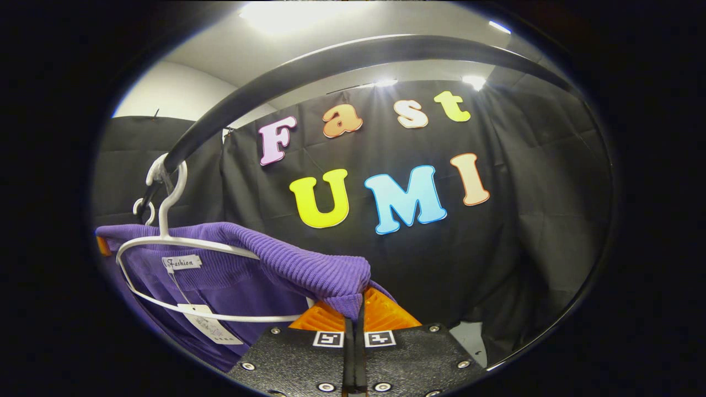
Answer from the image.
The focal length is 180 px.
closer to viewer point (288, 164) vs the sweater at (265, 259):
the sweater at (265, 259)
